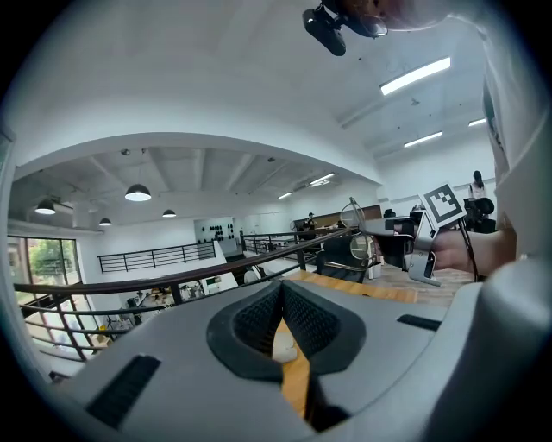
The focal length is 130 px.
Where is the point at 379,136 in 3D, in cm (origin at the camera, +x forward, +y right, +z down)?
(318.4, 334.8, -268.0)

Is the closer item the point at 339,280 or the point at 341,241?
the point at 339,280

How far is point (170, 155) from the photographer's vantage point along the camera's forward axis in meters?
2.864

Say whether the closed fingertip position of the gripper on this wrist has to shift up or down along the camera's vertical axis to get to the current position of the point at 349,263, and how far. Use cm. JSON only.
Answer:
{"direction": "down", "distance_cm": 38.5}

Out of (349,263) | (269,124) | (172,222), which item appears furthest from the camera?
(172,222)

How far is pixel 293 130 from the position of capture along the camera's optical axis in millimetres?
1657

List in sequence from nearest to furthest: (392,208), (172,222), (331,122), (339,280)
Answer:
(339,280), (331,122), (392,208), (172,222)

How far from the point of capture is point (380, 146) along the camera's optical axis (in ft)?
11.762

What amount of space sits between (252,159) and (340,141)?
2.643 metres

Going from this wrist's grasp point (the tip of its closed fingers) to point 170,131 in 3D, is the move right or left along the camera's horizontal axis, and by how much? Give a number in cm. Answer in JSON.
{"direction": "left", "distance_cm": 92.0}

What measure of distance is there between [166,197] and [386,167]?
31.189 ft

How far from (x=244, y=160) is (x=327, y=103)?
9.778ft

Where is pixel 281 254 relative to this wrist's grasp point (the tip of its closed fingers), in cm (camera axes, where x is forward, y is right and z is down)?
(122.5, 3.6, 32.0)

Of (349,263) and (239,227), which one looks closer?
(349,263)

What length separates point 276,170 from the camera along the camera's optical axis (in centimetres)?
501.4

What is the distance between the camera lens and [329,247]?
1.250m

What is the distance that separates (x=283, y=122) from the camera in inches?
61.85

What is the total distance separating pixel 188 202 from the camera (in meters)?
5.355

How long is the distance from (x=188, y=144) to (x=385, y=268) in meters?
3.829

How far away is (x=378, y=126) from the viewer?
2723 mm

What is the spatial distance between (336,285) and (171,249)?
6742mm

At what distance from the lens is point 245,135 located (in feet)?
3.959

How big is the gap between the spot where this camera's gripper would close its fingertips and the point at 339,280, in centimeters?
101.4

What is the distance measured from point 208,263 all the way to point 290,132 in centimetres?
599.8

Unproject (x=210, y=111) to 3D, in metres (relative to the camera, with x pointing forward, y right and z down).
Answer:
(1.018, -0.687, -1.091)

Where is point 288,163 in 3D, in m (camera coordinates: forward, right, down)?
(4.666, 0.415, -2.073)

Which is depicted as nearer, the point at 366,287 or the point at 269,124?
the point at 366,287
